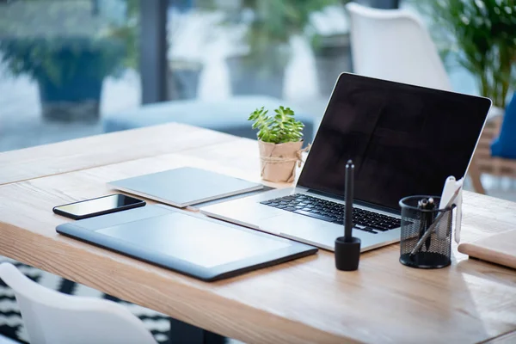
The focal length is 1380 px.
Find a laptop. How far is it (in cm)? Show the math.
Pixel: (381, 158)
Edge pixels: (244, 225), (487, 99)
Apparent size = √((487 - 244)² + (225 - 99)²) = 274 px
Physical size ≈ 49.3 cm
Distance from the camera = focal length · physical size / apparent size = 1380 · 49.3 / 274 = 248.3 cm
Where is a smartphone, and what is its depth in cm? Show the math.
Pixel: (98, 206)
Edge pixels: (53, 211), (144, 200)
Apparent size = √((144 - 53)² + (211 - 200)²) = 92 px
Physical size ≈ 16.4 cm
Distance from the camera = focal length · physical size / apparent size = 1380 · 16.4 / 92 = 246.0 cm
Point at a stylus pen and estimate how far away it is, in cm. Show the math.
Pixel: (348, 201)
Edge pixels: (347, 242), (350, 160)
Apparent size = √((350 - 347)² + (242 - 160)²) = 82 px
Physical size ≈ 12.9 cm
Distance from the camera = focal length · physical size / apparent size = 1380 · 12.9 / 82 = 217.1 cm
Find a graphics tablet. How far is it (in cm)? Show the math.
Pixel: (185, 241)
Edge pixels: (58, 225), (311, 254)
Apparent size = √((311 - 58)² + (254 - 225)²) = 255 px
Physical size ≈ 42.1 cm
Distance from the camera = focal length · physical size / apparent size = 1380 · 42.1 / 255 = 227.8 cm
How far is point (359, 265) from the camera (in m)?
2.22
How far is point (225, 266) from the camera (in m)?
2.16
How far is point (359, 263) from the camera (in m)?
2.23
